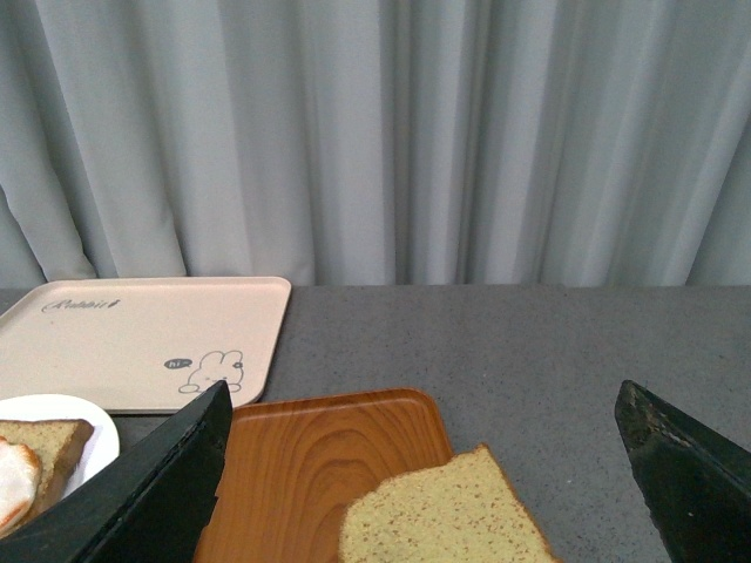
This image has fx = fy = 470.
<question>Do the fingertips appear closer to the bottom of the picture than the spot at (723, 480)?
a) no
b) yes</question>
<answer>a)</answer>
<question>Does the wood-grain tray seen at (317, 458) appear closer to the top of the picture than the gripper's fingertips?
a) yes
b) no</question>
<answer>b)</answer>
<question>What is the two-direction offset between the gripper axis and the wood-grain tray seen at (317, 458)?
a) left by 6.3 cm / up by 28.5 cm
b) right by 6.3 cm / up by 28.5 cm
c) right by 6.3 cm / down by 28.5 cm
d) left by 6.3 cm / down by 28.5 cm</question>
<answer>d)</answer>
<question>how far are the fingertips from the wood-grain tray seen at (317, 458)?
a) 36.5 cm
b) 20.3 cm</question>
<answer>a)</answer>
